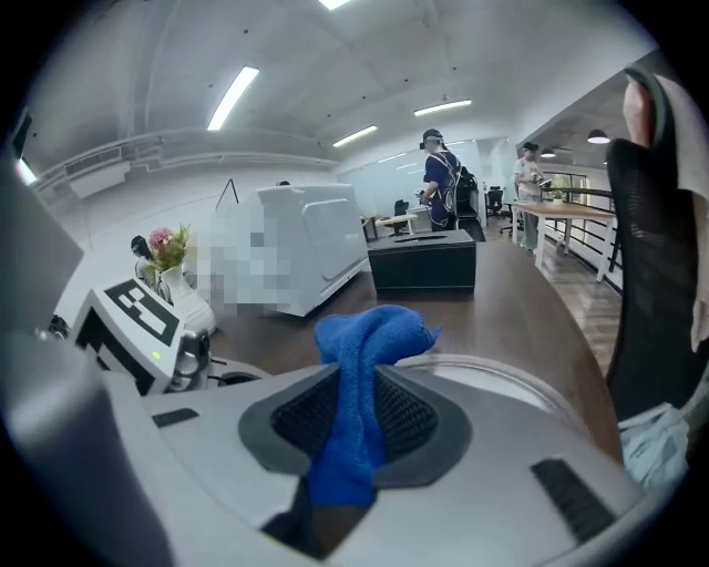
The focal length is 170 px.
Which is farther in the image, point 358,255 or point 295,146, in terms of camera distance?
point 295,146

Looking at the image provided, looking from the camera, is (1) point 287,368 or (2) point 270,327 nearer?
(1) point 287,368

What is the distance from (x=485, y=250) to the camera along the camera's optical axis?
0.434 metres

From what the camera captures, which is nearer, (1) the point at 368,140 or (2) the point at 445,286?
(2) the point at 445,286

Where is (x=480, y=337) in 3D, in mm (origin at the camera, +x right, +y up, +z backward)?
(164, -73, -187)

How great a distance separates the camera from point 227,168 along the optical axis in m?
2.675

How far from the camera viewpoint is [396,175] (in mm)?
4102

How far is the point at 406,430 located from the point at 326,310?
29.5 cm

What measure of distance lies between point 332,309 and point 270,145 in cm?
474.3

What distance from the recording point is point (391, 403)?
0.082 m

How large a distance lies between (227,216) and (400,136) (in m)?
5.210

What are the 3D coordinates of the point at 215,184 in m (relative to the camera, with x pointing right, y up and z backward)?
(-2.967, 2.051, -2.564)

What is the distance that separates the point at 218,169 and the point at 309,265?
4.307 meters

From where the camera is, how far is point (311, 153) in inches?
156.93

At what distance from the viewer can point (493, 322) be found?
19.9 centimetres

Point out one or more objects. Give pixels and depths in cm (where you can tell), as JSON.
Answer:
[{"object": "plate", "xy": [521, 391]}, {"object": "cloth", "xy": [362, 346], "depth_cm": 10.9}]

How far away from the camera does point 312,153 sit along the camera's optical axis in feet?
13.177

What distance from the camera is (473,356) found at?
16.7 centimetres
